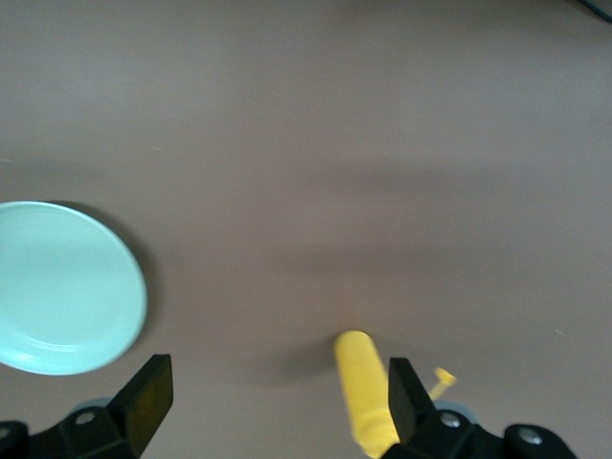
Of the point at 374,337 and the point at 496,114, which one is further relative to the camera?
the point at 374,337

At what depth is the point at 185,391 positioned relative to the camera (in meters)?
0.463

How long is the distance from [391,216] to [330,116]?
130mm

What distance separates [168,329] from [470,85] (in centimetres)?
43.4

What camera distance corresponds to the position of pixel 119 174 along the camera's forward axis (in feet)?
1.256

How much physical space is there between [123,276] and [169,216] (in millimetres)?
84

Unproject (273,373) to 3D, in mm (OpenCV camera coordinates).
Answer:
(-43, 179, 465)

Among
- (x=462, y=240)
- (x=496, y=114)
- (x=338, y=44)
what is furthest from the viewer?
(x=462, y=240)

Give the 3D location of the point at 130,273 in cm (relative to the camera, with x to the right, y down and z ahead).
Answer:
(-19.2, 4.5, 39.8)

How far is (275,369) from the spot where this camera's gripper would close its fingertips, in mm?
322

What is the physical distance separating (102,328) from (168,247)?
12.4 cm

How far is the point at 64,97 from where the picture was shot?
0.359m

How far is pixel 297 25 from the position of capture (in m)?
0.358

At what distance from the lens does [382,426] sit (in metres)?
0.322

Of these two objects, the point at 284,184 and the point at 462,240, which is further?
the point at 462,240

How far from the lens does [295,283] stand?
1.420 ft

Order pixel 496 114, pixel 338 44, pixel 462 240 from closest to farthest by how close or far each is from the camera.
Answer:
1. pixel 338 44
2. pixel 496 114
3. pixel 462 240

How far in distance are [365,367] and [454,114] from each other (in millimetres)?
286

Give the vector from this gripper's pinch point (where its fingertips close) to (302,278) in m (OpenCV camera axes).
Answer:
(0.004, -0.004, 0.268)

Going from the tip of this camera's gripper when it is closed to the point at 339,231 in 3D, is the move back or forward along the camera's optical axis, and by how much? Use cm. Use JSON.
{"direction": "forward", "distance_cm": 25.5}

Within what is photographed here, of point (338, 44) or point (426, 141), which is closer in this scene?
point (338, 44)

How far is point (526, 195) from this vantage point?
1.394 feet

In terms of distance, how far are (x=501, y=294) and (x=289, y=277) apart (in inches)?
10.45

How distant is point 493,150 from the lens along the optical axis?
40.7cm

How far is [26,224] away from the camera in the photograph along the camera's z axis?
379 mm

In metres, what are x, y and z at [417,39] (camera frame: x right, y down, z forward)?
(0.110, -0.193, 0.370)

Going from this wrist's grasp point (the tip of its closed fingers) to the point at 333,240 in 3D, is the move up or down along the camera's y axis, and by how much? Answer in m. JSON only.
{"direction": "up", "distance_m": 0.049}
